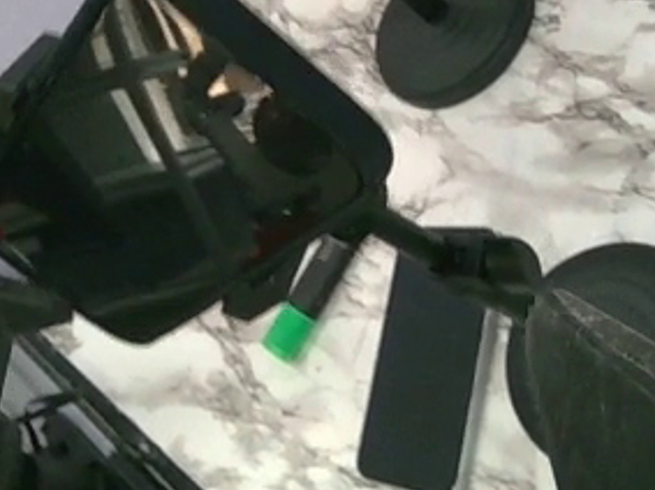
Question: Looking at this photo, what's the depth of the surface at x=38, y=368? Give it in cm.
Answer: Somewhere near 78.3 cm.

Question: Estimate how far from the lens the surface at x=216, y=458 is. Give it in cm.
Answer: It's roughly 60.2 cm from the lens.

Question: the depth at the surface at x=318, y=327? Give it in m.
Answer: Roughly 0.576 m from the viewpoint.

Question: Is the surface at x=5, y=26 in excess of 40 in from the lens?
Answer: Nope.

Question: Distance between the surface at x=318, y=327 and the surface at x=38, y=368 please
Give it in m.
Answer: About 0.325 m.

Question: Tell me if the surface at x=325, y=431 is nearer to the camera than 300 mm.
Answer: Nope.

